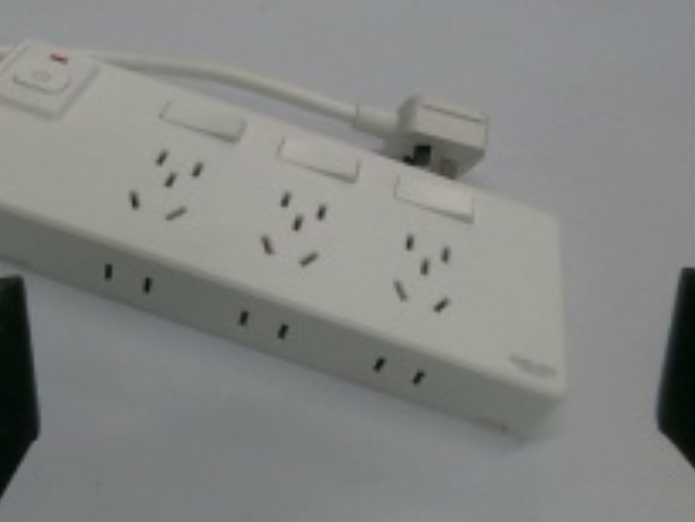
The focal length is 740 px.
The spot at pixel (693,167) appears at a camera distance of 39 cm.
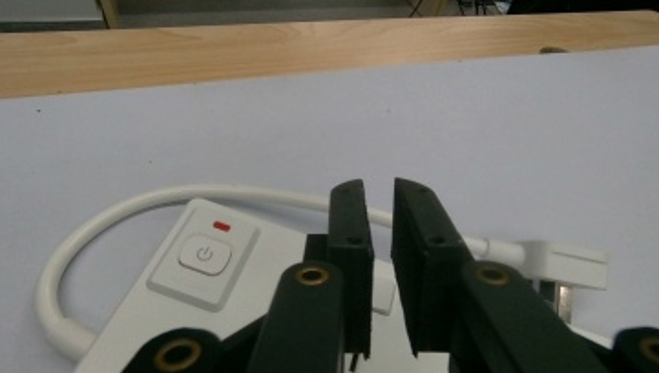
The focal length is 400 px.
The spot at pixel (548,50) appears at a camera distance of 39 cm.
